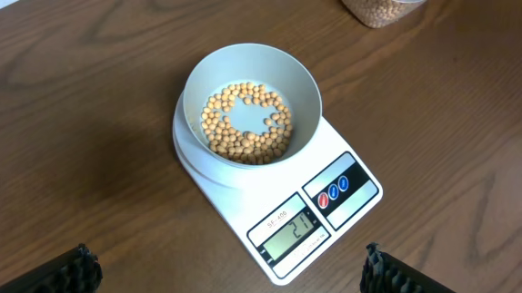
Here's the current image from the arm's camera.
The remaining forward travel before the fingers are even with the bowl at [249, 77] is 9 inches.
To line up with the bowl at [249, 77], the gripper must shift right.
